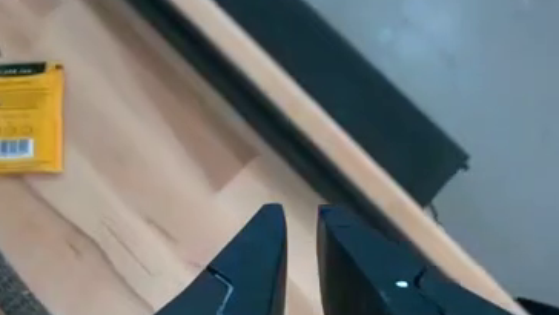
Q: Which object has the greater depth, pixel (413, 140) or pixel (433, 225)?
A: pixel (413, 140)
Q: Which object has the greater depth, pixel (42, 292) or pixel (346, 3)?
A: pixel (346, 3)
